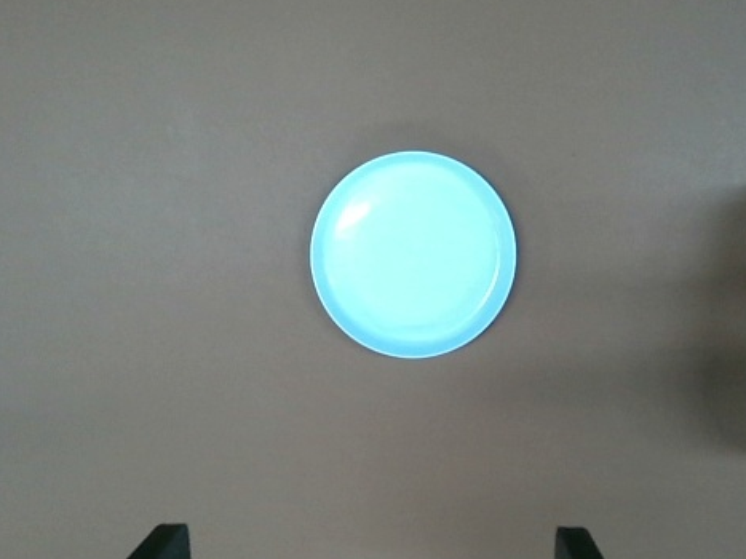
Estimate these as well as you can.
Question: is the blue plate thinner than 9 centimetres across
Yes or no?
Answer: No

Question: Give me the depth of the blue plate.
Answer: 57.1 centimetres

